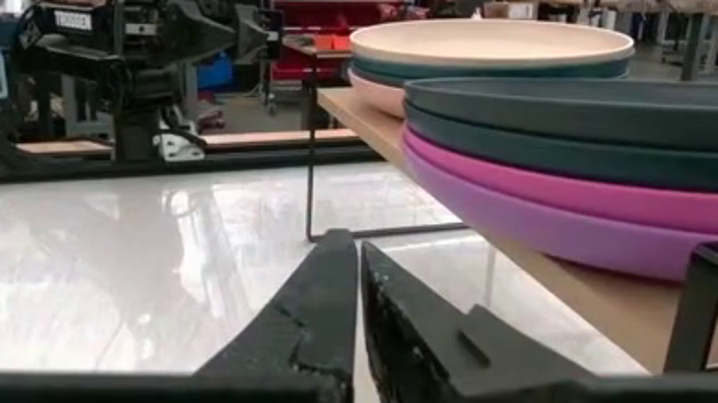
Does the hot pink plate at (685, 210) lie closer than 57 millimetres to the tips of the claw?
No
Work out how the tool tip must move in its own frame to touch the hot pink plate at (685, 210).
Right by 110 millimetres; down by 26 millimetres; forward by 67 millimetres
